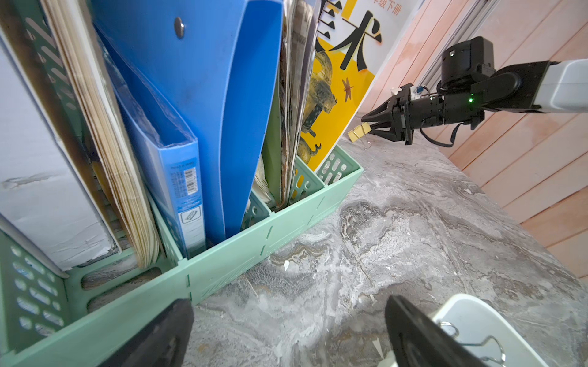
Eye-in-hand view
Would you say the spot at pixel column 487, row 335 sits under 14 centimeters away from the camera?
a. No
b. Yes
a
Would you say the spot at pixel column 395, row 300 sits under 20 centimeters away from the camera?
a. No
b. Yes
b
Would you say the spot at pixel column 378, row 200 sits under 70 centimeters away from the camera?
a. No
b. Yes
b
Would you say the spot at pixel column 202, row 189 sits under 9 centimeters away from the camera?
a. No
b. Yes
a
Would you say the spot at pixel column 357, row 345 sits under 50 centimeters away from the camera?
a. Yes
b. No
a
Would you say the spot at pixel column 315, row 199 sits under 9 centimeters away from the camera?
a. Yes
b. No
b
